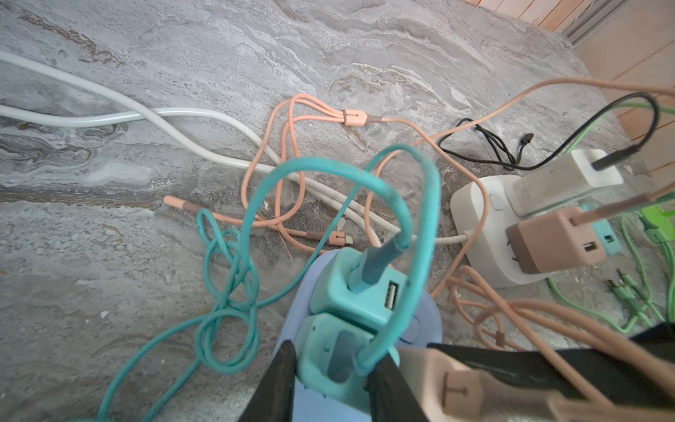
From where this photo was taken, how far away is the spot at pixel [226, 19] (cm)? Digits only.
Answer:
24
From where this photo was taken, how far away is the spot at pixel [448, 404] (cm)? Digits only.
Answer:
8
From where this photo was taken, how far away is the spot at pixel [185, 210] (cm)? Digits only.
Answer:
17
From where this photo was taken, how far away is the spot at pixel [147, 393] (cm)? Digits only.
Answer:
13
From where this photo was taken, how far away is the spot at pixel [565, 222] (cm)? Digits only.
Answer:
18
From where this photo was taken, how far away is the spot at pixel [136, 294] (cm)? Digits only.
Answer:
14
